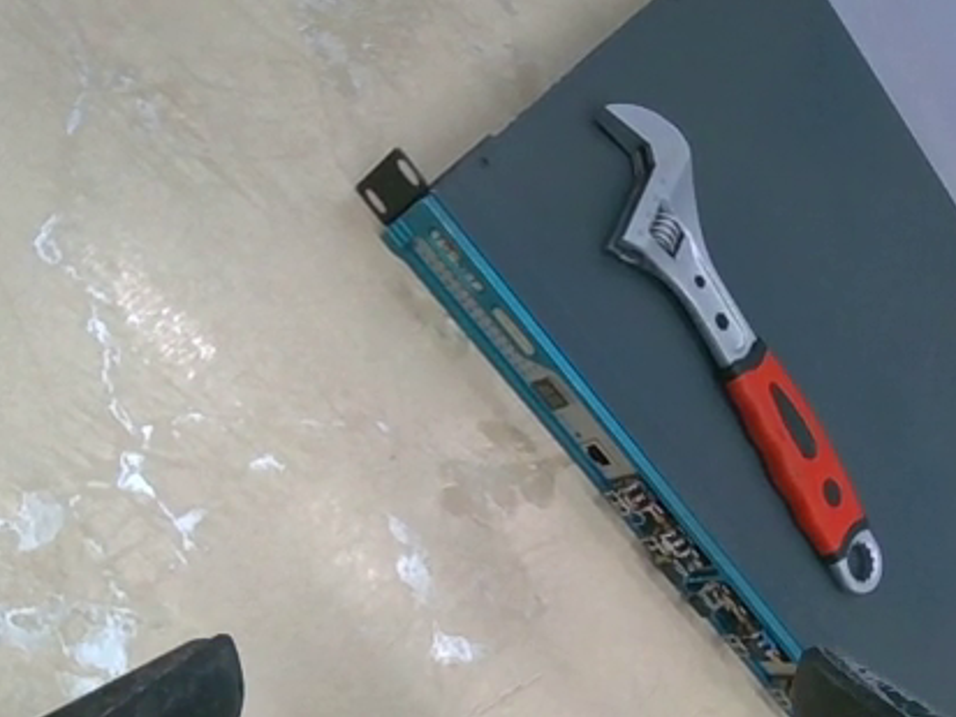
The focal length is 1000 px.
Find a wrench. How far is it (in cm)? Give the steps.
Position in the image: (656, 241)
Opposite edges: (605, 109), (833, 577)
Size in pixels = √((833 - 605)² + (577 - 109)²) = 521 px
Actual size ≈ 24.0 cm
Distance from the camera = focal length × actual size / size in pixels = 1000 × 24.0 / 521 = 46.1 cm
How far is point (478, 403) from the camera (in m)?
0.438
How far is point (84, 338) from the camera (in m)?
0.353
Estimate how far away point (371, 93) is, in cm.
42.7
